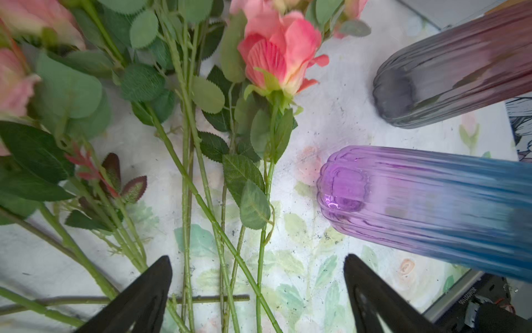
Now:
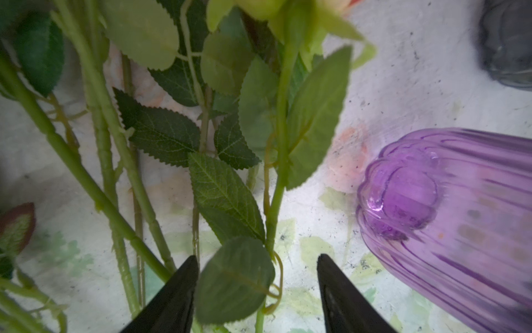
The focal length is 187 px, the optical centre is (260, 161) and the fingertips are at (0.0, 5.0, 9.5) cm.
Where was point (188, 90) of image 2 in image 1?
[223, 123]
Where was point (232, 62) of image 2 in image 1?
[248, 111]
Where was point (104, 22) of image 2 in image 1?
[193, 93]
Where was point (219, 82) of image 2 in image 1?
[240, 120]
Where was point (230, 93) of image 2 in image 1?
[246, 125]
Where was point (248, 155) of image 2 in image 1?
[254, 156]
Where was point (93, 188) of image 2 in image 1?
[182, 166]
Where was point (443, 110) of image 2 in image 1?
[362, 138]
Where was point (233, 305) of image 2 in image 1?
[252, 218]
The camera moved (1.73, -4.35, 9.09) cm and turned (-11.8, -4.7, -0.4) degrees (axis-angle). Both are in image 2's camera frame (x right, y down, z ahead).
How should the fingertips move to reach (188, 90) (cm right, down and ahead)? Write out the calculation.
Same point in image 1: (223, 123)
Lens distortion: small
With the camera's turn undone = (223, 123) rotated by (11.8, 4.7, 0.4) degrees = (237, 81)
Shift in x = 237 − 188 = 49 px
Pixels from centre = 237 − 260 = -23 px
Depth = (focal length × move right − pixels from centre × move ahead) ÷ shift = (187 × 1.73 − (-23) × 9.09) ÷ 49 = (323.51 − (-209.07)) ÷ 49 = 532.58 ÷ 49 = 10.9 cm
Right of the camera ≈ -4.2 cm
Down from the camera ≈ -3.9 cm
Offset = (right, down, depth) − fingertips = (-4.2, -3.9, 10.9) − (0.0, 5.0, 9.5) = (-4.2, -8.9, 1.4) cm
Between the fingers? no
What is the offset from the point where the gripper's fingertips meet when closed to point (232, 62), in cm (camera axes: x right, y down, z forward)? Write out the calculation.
Same point in image 1: (248, 111)
Lens distortion: small
With the camera's turn undone = (248, 111) rotated by (11.8, 4.7, 0.4) degrees = (264, 67)
Shift in x = 264 − 232 = 32 px
Pixels from centre = 264 − 260 = 4 px
Depth = (focal length × move right − pixels from centre × move ahead) ÷ shift = (187 × 1.73 − 4 × 9.09) ÷ 32 = (323.51 − 36.36) ÷ 32 = 287.15 ÷ 32 = 9.0 cm
Right of the camera ≈ -1.4 cm
Down from the camera ≈ -4.5 cm
Offset = (right, down, depth) − fingertips = (-1.4, -4.5, 9.0) − (0.0, 5.0, 9.5) = (-1.4, -9.5, -0.5) cm
Between the fingers? no
